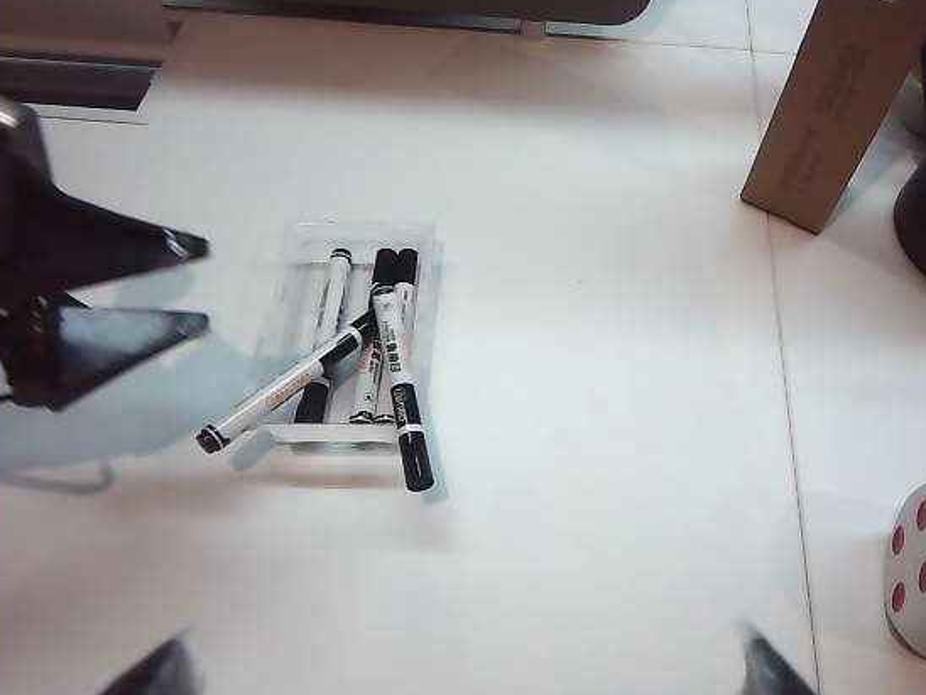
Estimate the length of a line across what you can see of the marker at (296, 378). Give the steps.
Real size ~ 12.5 cm
Edge pixels: (202, 446), (374, 323)
Size in the image = sqrt((374 - 202)**2 + (446 - 323)**2) = 211 px
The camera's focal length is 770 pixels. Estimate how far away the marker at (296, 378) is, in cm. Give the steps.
Depth = focal length * real size / size in the image = 770 * 12.5 / 211 = 45.6 cm
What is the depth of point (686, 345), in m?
0.529
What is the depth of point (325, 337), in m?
0.514
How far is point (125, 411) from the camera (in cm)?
48.8
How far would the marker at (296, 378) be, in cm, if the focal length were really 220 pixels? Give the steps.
Depth = focal length * real size / size in the image = 220 * 12.5 / 211 = 13.0 cm
